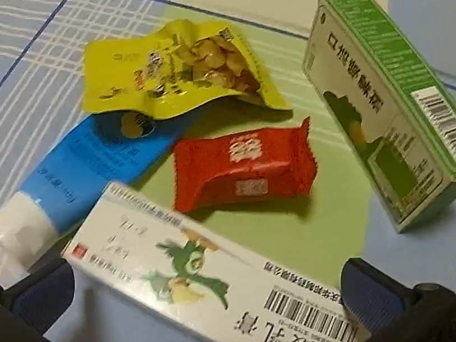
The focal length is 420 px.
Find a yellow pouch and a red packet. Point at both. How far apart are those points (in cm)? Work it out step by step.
Yellow pouch: at (175, 74), depth ≈ 21.2 cm
Red packet: at (241, 163), depth ≈ 17.8 cm
Difference across the image ≈ 5.5 cm
Depth difference = 21.2 - 17.8 = 3.4 cm
Distance = √(difference across the image² + depth difference²) = √(5.5² + 3.4²) = 6.5 cm
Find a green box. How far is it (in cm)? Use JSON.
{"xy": [394, 106], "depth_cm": 16.9}
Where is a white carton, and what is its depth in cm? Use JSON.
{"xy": [214, 281], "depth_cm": 15.1}
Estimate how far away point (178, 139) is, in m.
0.21
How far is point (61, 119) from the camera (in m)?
0.22
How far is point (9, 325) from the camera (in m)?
0.07
